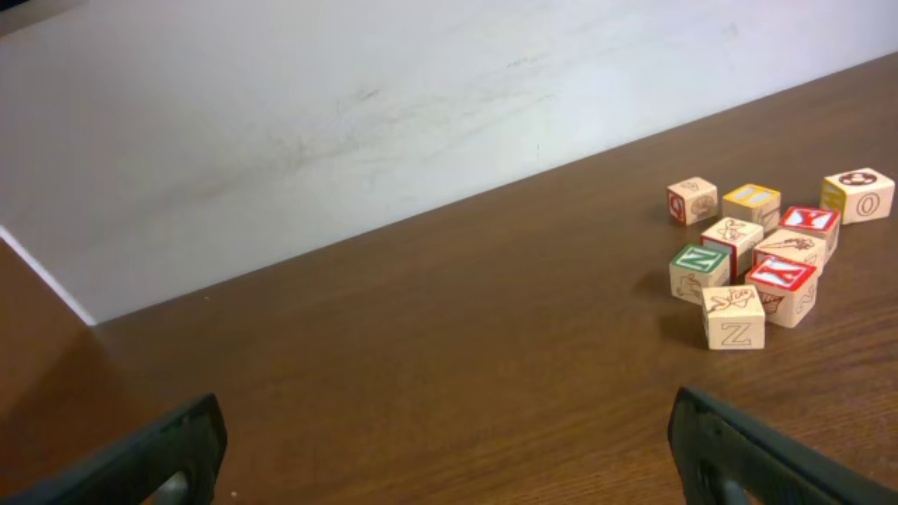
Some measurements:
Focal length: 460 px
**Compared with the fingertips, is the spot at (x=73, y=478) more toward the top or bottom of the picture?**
bottom

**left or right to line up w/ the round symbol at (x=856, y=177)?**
right

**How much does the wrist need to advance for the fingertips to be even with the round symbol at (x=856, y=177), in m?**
0.268

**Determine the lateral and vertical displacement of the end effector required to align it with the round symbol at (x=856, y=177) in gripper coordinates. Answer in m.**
0.313 to the right / 0.029 down

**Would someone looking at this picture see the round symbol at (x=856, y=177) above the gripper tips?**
yes

